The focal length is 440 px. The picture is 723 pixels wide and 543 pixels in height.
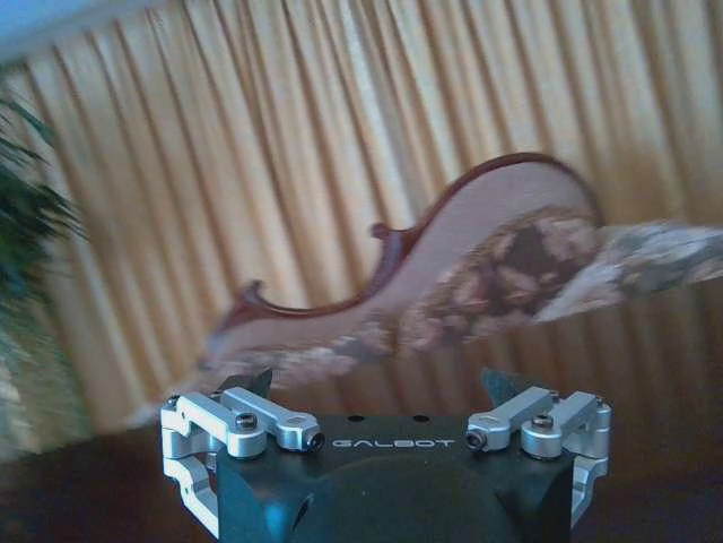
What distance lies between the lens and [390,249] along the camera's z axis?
1764mm

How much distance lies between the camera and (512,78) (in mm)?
2136

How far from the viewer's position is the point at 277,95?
7.337 ft

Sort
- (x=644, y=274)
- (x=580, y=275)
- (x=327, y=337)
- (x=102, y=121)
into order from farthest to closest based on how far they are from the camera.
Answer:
(x=102, y=121), (x=327, y=337), (x=580, y=275), (x=644, y=274)

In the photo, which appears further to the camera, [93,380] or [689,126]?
[93,380]

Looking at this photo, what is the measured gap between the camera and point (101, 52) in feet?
7.434

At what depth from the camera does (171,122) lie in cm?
229.1

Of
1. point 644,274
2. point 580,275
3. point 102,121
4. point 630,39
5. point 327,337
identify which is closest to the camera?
point 644,274

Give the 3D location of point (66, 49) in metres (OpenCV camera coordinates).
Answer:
(-1.513, -1.171, 2.279)

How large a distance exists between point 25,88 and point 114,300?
47.36 inches

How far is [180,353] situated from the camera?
2.464 m

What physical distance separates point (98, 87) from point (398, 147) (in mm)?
1597

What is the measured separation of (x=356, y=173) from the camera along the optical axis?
2.229 meters

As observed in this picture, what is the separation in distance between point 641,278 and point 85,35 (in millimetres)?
2710

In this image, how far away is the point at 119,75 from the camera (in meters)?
2.275

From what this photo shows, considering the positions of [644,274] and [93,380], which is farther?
[93,380]

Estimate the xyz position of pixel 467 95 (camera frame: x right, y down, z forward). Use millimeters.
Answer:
(544, -881, 2172)

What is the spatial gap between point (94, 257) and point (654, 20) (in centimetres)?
305.9

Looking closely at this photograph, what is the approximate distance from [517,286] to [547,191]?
1.405ft

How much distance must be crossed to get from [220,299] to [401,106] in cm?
138.0

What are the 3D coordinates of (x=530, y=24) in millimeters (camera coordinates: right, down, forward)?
(828, -1192, 2090)

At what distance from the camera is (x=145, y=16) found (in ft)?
7.303

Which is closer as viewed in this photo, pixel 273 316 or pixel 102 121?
pixel 273 316
